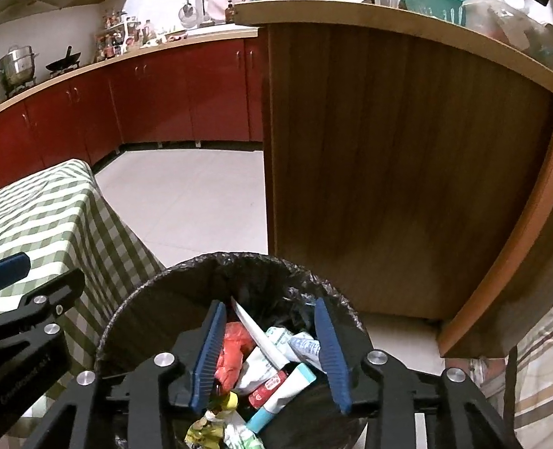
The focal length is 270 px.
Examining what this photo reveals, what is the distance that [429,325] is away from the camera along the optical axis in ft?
2.44

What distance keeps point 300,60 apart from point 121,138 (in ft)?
6.26

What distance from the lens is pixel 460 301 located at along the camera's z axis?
1.997ft

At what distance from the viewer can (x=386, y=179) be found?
46.6 centimetres

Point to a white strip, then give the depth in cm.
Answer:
[262,341], 25.8 cm

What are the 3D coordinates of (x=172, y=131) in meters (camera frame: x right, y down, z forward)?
(-0.708, -0.647, 1.707)

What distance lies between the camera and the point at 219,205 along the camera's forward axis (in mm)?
1271

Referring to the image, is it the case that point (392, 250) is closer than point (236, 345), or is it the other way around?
point (236, 345)

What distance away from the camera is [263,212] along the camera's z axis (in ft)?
4.00

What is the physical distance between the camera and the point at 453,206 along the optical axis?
459mm

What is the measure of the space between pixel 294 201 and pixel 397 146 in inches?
9.02

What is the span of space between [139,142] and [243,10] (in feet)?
6.00

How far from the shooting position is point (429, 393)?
0.06 m

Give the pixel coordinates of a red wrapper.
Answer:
(232, 351)

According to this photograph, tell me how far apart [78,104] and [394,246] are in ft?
6.18

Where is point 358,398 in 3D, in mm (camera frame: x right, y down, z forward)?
(23, 48, 62)

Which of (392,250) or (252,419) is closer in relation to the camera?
(252,419)

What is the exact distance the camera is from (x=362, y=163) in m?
0.46

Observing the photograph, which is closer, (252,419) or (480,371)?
(252,419)

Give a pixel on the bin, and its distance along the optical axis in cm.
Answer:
[123,318], 20.7 cm
